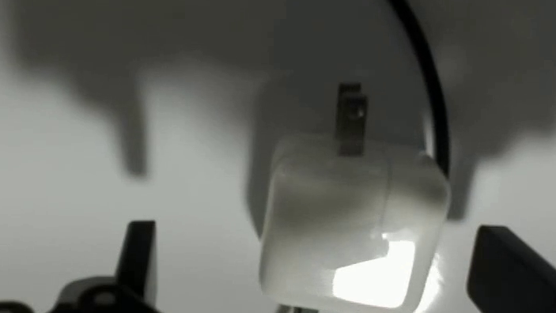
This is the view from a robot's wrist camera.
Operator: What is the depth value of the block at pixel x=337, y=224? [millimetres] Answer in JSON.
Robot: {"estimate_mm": 155}
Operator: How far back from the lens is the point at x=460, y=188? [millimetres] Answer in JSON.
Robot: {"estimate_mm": 185}
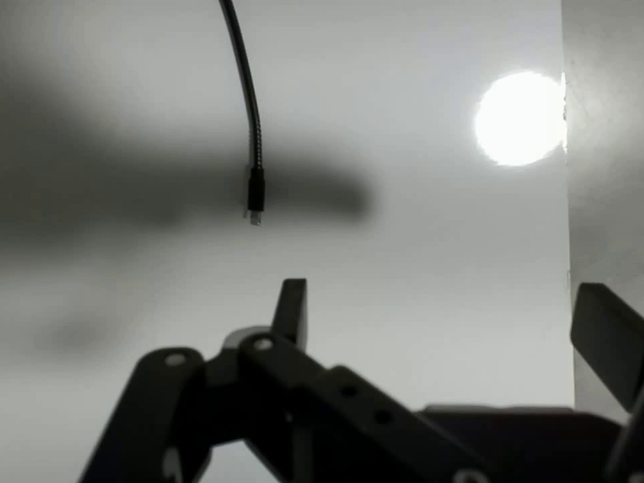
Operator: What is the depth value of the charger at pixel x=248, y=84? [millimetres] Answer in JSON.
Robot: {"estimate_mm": 212}
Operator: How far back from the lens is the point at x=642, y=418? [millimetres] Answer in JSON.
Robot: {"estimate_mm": 81}
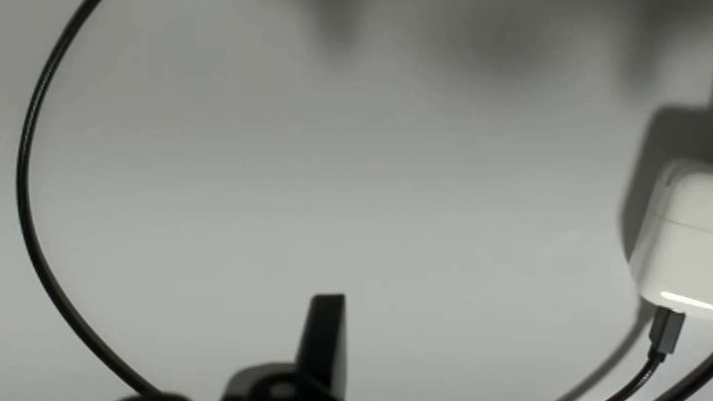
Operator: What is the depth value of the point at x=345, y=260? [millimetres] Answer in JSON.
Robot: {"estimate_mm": 268}
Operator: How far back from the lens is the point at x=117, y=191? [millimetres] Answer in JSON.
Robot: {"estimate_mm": 284}
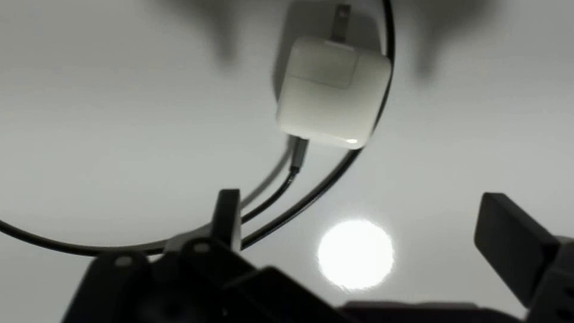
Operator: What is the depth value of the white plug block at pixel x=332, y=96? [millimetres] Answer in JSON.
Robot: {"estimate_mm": 197}
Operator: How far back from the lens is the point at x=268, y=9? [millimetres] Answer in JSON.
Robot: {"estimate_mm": 216}
